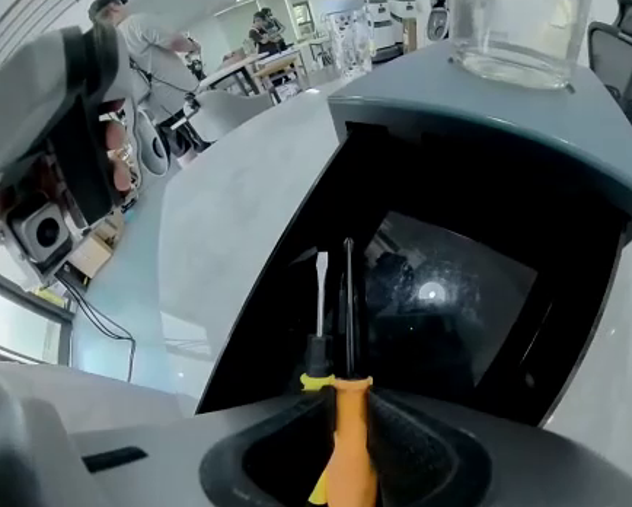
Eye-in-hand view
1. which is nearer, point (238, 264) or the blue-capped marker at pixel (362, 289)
I'd need a view that shows the blue-capped marker, and this one doesn't.
